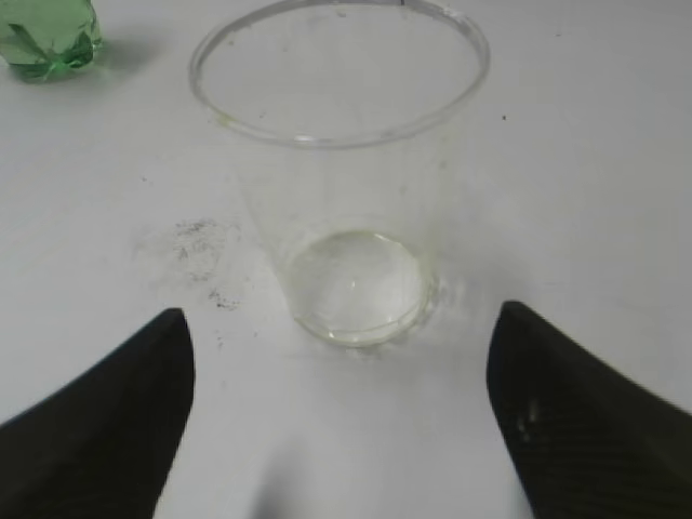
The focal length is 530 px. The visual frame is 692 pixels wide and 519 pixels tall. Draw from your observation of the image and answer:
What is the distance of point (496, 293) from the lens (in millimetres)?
192

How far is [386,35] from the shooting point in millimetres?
160

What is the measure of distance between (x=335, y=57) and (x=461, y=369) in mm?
107

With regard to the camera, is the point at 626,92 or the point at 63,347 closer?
the point at 63,347

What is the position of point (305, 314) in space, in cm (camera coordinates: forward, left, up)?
(18.8, 1.5, -2.6)

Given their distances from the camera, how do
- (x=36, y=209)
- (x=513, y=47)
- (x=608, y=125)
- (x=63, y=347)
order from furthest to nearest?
(x=513, y=47)
(x=608, y=125)
(x=36, y=209)
(x=63, y=347)

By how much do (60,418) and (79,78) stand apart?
0.942 ft

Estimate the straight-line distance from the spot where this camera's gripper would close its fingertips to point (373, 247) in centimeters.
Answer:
5.4

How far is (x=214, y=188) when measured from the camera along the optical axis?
238 mm

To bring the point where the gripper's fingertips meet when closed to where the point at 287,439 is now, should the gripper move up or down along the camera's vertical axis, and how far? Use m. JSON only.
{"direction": "down", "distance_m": 0.034}

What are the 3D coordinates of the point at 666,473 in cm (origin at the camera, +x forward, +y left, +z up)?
(6.3, -3.8, -2.8)

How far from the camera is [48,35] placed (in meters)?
0.298

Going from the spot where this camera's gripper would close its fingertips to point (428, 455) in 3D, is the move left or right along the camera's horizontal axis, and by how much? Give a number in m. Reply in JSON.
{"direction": "right", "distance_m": 0.024}

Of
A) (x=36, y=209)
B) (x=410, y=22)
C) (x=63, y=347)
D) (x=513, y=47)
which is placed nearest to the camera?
(x=410, y=22)

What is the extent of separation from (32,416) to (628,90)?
0.295 meters

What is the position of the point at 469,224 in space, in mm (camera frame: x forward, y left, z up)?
(217, -50, 6)

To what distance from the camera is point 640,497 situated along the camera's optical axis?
0.225 feet

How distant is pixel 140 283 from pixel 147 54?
0.186m

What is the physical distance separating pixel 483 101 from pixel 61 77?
9.50 inches

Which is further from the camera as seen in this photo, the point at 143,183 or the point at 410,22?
the point at 143,183

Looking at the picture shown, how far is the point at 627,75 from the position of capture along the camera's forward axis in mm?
287

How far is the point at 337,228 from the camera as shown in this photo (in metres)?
0.148

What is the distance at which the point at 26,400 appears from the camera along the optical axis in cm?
17.0

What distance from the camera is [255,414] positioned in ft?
0.538

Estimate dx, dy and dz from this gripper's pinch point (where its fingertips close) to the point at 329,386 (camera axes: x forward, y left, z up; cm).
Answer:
(4.8, 0.5, -2.1)

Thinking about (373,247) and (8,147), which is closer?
(373,247)

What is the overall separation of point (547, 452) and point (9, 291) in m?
0.196
